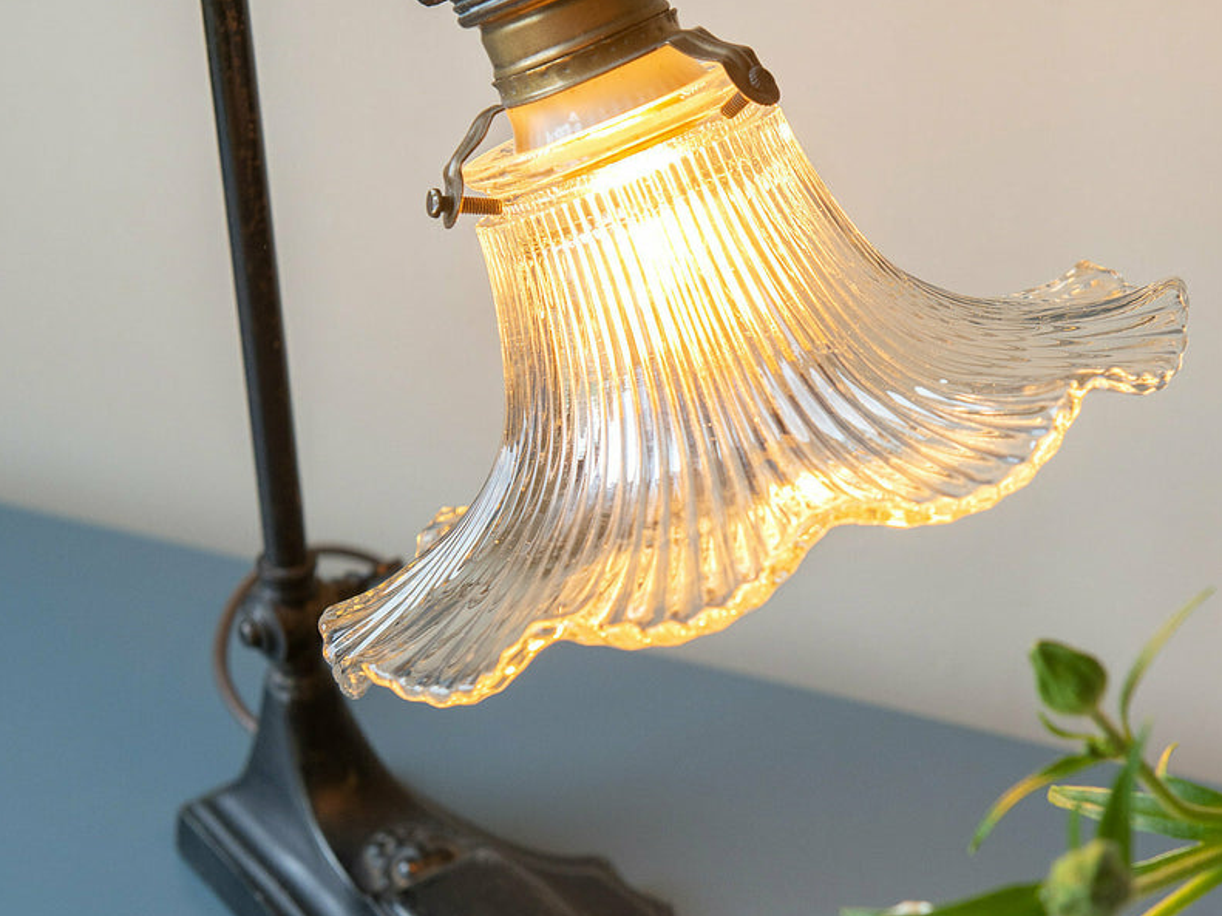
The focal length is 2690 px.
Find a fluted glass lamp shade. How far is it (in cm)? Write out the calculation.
Position in the image: (714, 385)
Edge pixels: (322, 623), (1177, 281)
Size in pixels = √((1177 − 322)² + (623 − 281)²) = 921 px
Actual size ≈ 19.1 cm
Depth = focal length × actual size / size in pixels = 2690 × 19.1 / 921 = 55.8 cm
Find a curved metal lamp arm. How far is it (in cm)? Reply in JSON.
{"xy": [234, 47], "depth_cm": 64.9}
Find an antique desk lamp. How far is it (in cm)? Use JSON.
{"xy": [586, 488], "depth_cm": 56.0}
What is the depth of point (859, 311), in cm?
57.3
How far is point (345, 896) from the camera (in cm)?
71.7
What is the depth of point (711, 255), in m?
0.56
